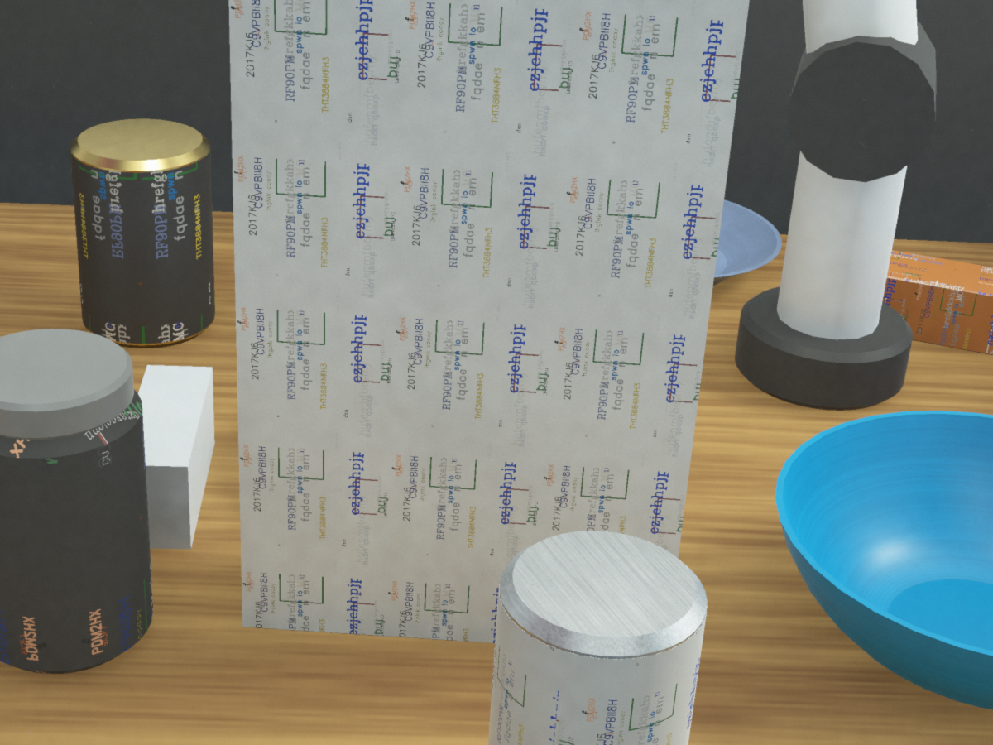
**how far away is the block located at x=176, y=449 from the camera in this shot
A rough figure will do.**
~72 centimeters

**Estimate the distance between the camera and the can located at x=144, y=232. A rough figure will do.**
~87 centimeters

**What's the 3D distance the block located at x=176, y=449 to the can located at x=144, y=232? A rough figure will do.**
~18 centimeters

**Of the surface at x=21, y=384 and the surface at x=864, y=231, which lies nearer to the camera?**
the surface at x=21, y=384

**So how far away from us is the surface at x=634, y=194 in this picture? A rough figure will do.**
~59 centimeters

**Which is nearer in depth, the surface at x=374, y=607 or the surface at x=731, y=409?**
the surface at x=374, y=607

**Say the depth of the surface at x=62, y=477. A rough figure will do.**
~60 centimeters

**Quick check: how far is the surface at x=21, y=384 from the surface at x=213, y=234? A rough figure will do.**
~45 centimeters

